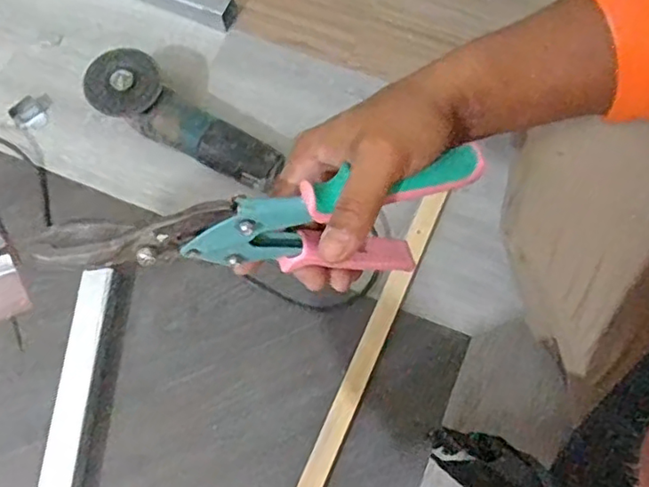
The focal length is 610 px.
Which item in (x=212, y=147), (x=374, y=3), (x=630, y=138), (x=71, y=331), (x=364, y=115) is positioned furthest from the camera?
(x=374, y=3)

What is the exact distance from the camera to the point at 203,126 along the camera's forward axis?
2.481 feet

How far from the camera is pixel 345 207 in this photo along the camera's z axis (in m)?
0.314

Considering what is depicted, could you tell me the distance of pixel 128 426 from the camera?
706mm

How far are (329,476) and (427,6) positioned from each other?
2.176 ft

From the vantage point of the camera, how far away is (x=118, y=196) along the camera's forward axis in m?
0.814

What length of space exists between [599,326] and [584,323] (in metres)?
0.010

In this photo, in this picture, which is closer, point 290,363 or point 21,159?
point 290,363

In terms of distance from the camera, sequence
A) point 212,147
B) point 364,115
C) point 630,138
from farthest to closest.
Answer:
point 212,147 > point 630,138 > point 364,115

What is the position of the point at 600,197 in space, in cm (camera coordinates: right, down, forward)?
(18.5, -3.1, 40.8)

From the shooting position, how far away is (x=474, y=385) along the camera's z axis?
2.433 ft

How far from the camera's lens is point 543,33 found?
0.349m

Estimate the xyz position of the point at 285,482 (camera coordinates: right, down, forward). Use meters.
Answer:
(-0.044, 0.272, 0.697)

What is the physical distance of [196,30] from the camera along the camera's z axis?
34.33 inches

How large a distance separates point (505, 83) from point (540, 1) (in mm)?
677

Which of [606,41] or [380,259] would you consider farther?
[380,259]

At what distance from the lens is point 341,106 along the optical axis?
2.770ft

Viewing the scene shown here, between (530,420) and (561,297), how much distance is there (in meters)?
0.314

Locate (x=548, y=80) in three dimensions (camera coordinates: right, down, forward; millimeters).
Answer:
(128, -93, 349)

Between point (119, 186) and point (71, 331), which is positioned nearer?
point (71, 331)

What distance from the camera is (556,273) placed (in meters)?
0.447

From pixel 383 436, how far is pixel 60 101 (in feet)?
2.054

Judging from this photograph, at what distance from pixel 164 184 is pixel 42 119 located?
0.662 feet
